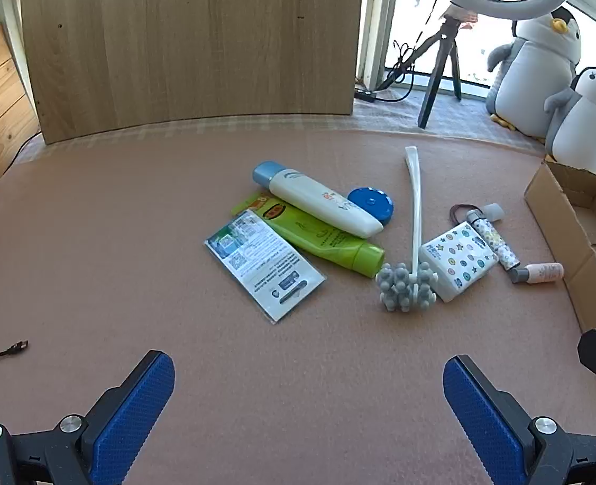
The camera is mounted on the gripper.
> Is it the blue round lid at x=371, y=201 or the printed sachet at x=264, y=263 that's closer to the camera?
The printed sachet
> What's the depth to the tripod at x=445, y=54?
41.3 cm
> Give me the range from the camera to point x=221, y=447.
19.2 cm
